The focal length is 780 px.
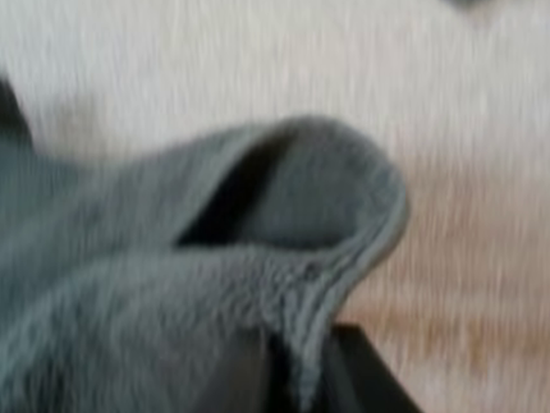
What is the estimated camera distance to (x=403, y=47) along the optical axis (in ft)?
1.32

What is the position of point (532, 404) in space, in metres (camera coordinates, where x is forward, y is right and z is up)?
(0.343, 0.110, -0.085)

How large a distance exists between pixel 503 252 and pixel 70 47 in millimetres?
265

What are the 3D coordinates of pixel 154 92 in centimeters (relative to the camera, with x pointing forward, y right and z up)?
(42.8, -6.7, 6.3)

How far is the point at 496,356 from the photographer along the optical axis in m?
0.35

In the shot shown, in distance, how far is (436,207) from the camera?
1.229 feet

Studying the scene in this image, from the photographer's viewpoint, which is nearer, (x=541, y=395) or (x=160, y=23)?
(x=541, y=395)

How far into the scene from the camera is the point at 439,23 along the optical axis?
1.321 ft

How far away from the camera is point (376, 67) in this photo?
40.3 centimetres

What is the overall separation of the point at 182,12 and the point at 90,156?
98 millimetres

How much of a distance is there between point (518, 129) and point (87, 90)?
0.764 feet

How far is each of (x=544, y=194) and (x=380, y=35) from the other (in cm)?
11.7

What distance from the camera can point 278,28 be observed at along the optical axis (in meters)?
0.42

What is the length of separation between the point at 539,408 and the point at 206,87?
0.23 meters

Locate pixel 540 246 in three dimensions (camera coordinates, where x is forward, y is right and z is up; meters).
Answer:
(0.359, 0.120, -0.018)

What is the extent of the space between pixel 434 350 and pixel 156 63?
21.5 centimetres

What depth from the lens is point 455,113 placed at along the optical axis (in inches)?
15.19

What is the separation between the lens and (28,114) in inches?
17.43

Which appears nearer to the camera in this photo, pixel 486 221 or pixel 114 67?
pixel 486 221

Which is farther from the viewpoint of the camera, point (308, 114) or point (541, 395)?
point (308, 114)

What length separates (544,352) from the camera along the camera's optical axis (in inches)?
13.67
